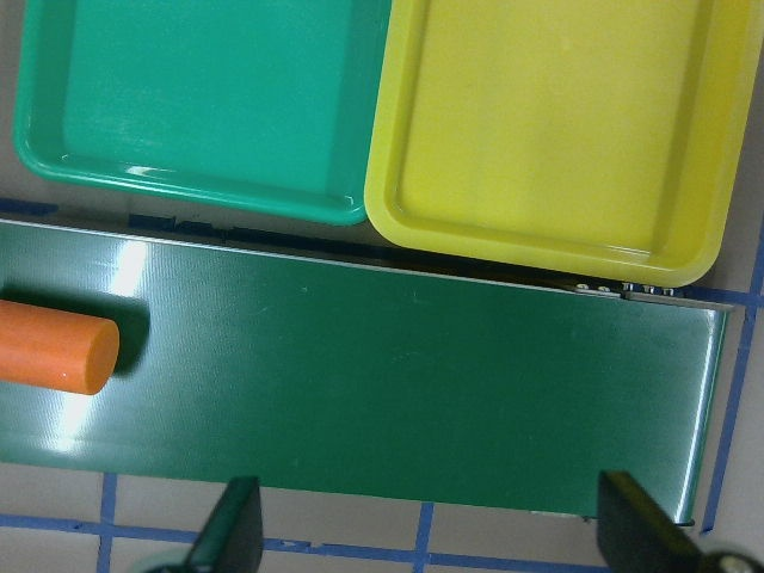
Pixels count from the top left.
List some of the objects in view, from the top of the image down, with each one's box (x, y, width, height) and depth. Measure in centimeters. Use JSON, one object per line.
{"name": "yellow tray", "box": [365, 0, 399, 286], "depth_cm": 41.3}
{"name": "green tray", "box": [16, 0, 374, 224], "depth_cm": 39.7}
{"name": "green tray", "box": [0, 223, 726, 299], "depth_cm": 35.4}
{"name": "orange cylinder", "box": [0, 301, 119, 94], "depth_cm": 31.7}

